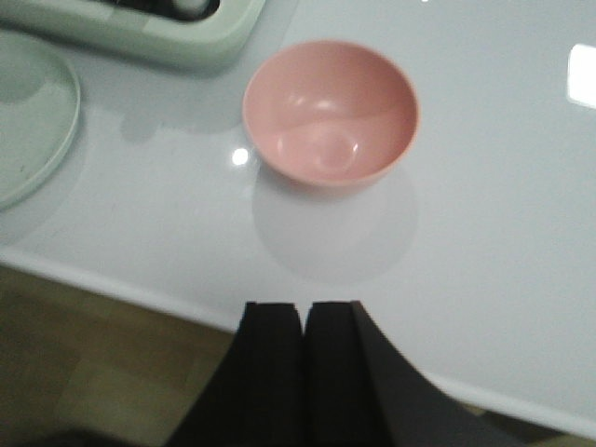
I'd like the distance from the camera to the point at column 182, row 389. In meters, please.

Depth: 1.034 m.

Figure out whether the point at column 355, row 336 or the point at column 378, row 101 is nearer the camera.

The point at column 355, row 336 is closer to the camera.

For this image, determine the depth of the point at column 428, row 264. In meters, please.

About 0.353 m from the camera.

